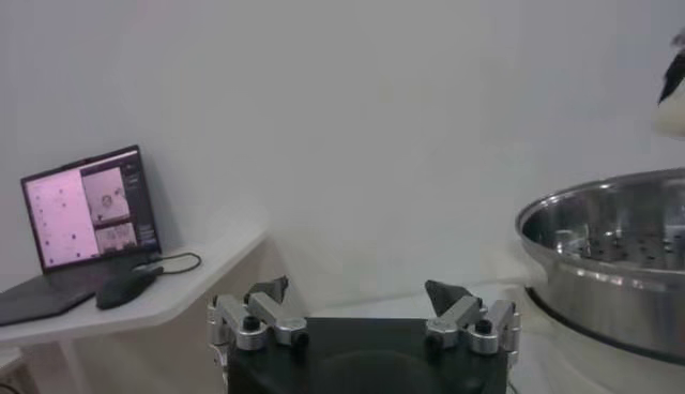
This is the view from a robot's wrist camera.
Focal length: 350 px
lens-to-dark mouse seen at [124, 287] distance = 0.550 meters
length (the dark mouse seen at [124, 287]) = 0.124 meters
the laptop seen at [89, 206] observed depth = 0.840 meters
